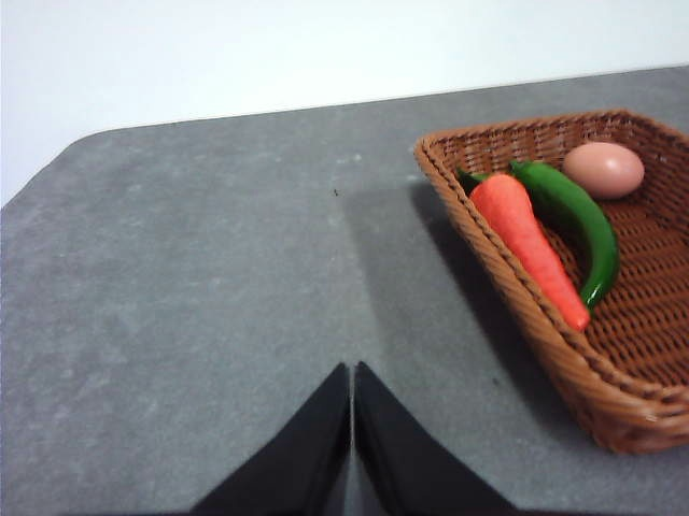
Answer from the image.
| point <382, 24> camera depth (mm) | 667 |
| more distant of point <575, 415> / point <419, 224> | point <419, 224> |
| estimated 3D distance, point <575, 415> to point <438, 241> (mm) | 182 |
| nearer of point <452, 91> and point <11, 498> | point <11, 498> |
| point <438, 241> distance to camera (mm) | 391 |
